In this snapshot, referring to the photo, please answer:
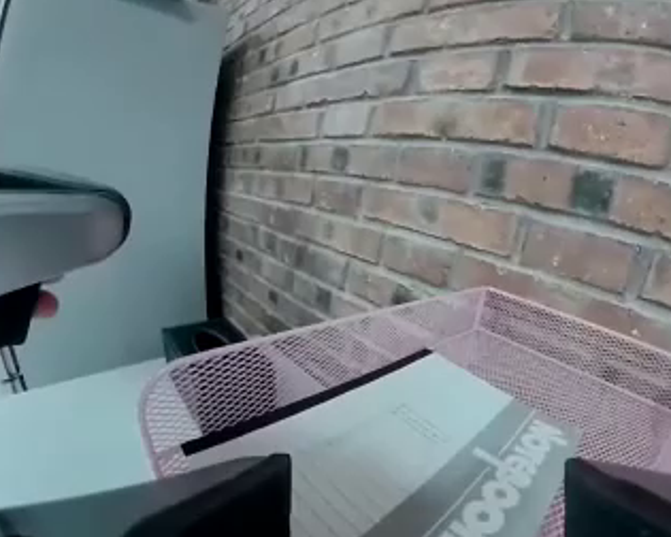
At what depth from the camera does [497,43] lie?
0.289 meters

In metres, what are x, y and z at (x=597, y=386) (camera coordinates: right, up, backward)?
(0.246, -0.112, -0.228)

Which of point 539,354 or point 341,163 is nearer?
point 539,354

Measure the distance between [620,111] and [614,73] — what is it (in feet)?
0.129

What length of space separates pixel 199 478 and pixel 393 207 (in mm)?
402

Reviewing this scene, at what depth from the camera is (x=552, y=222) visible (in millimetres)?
264

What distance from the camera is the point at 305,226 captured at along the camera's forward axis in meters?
0.600

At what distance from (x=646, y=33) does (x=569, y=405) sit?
372 mm

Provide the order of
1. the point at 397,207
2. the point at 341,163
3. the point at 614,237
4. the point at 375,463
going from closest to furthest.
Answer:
the point at 375,463 < the point at 614,237 < the point at 397,207 < the point at 341,163

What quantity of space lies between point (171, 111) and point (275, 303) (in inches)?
19.60

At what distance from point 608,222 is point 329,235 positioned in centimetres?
40.9

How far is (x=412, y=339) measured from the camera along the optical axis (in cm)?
27.7

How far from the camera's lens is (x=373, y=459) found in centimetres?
15.2

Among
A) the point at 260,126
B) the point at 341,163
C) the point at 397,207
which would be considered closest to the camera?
the point at 397,207

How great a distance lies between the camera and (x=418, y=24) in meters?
0.369

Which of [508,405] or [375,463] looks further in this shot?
[508,405]

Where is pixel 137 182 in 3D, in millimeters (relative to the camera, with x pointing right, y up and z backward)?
(-450, 195, -704)

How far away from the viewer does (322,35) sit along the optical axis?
20.84 inches

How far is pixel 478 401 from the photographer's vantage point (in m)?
0.199

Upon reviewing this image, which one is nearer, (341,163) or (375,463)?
(375,463)

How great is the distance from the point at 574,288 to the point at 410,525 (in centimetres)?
25.8

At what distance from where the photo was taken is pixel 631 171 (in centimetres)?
20.2

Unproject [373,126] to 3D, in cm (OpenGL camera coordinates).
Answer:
(4.8, 20.3, -44.5)
